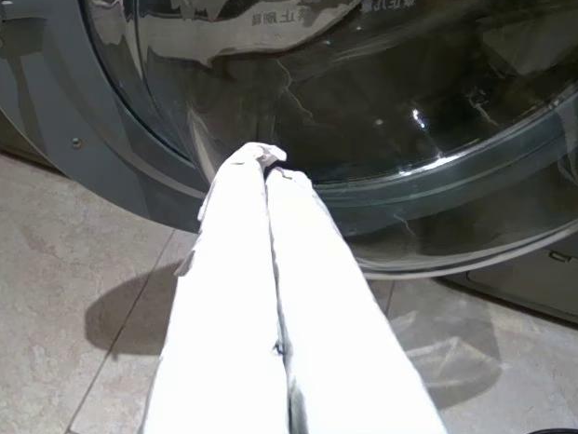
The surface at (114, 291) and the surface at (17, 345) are 16 centimeters apart.
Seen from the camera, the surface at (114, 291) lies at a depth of 88 centimeters.
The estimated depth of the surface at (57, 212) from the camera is 95 centimeters.
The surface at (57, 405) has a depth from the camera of 76 centimeters.
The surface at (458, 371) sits 87 centimeters from the camera.
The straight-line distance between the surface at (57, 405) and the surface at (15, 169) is 44 centimeters.
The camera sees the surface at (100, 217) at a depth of 96 centimeters.
